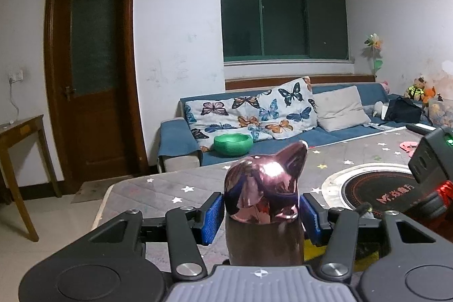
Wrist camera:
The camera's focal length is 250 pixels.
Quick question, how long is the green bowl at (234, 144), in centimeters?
Around 26.6 centimeters
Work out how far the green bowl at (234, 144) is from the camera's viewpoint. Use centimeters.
Around 167.2 centimeters
